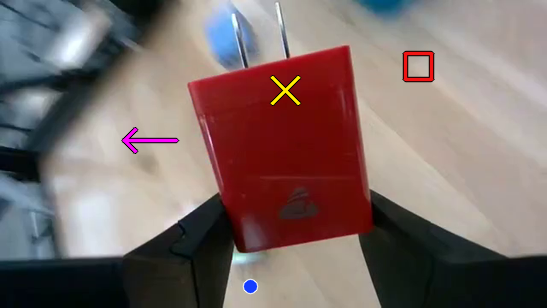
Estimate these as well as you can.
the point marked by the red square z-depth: 24.4 centimetres.
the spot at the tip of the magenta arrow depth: 42.0 centimetres.
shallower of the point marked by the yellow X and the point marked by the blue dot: The point marked by the yellow X.
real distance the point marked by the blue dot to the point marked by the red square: 26.0 centimetres.
